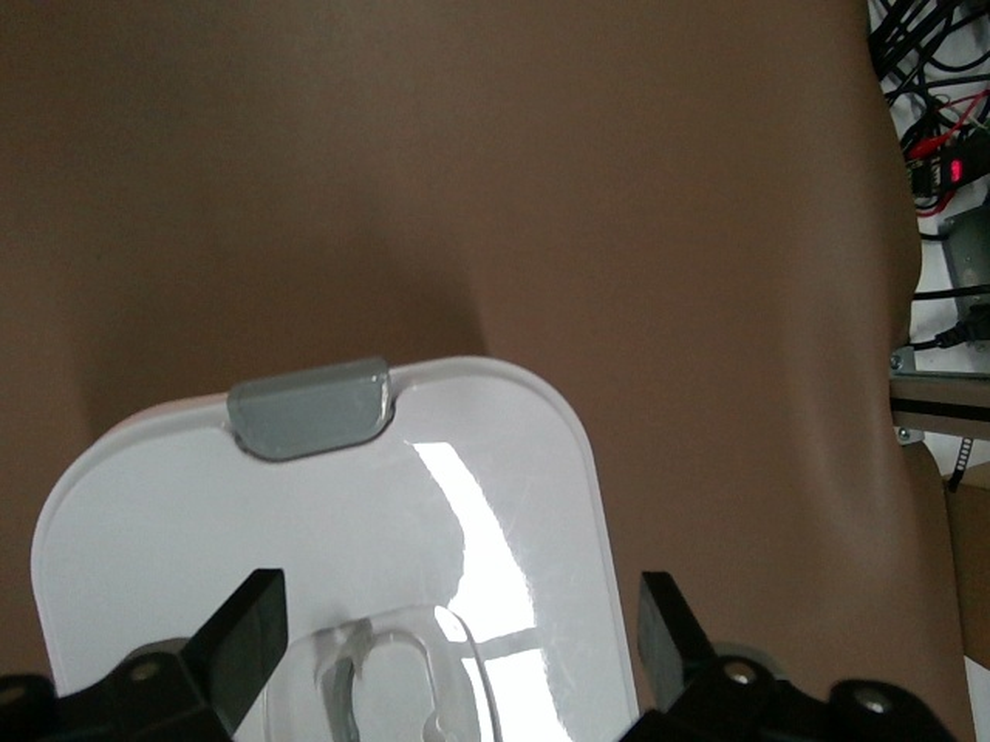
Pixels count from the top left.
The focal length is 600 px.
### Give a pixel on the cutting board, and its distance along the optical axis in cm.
no cutting board visible

### Is the lid at x=187, y=512 on the gripper's right or left side?
left

